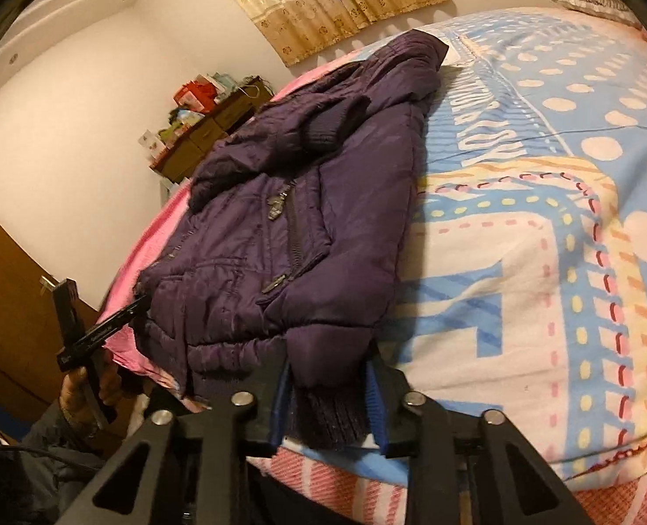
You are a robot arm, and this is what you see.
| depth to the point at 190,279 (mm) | 194 |
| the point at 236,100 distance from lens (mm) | 1683 |
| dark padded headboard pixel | not in the image |
